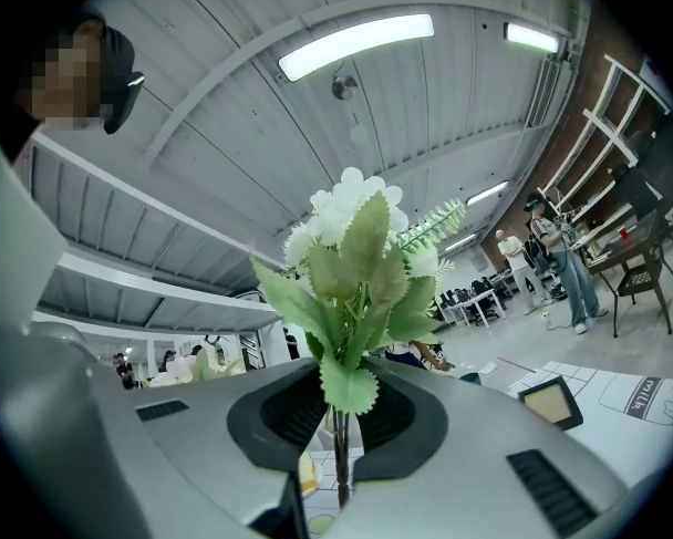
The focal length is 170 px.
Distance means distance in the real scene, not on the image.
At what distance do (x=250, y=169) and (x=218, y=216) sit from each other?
2.226 ft

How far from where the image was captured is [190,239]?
0.847 meters

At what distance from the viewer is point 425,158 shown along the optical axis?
6.415 feet

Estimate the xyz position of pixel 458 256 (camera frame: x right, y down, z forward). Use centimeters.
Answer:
(368.7, -41.8, 435.3)

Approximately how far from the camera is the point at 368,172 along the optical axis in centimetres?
209.4

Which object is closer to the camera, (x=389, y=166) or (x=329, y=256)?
(x=329, y=256)

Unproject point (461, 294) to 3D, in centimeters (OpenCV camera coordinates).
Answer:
(348.1, 70.1, 398.2)

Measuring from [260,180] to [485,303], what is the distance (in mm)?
5517

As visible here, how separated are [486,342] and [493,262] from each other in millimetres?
2762

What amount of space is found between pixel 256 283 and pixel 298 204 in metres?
1.267

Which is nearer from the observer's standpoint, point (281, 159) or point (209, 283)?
point (209, 283)

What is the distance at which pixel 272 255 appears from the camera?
8.112 ft

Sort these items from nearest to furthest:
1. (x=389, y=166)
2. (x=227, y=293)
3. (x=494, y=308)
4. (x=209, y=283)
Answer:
(x=209, y=283) < (x=227, y=293) < (x=389, y=166) < (x=494, y=308)

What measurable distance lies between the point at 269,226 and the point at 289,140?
130.7cm

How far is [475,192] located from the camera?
3061 millimetres

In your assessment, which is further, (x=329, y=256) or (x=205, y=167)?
(x=205, y=167)

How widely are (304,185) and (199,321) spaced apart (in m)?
1.864

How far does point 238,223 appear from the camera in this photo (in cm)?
200.5

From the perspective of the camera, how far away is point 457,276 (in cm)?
427.4

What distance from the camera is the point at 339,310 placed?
9.7 cm

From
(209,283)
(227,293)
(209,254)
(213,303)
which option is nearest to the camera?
(213,303)

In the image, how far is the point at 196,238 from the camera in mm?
859

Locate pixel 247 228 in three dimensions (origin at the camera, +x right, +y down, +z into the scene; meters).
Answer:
(-1.235, -0.571, 2.134)
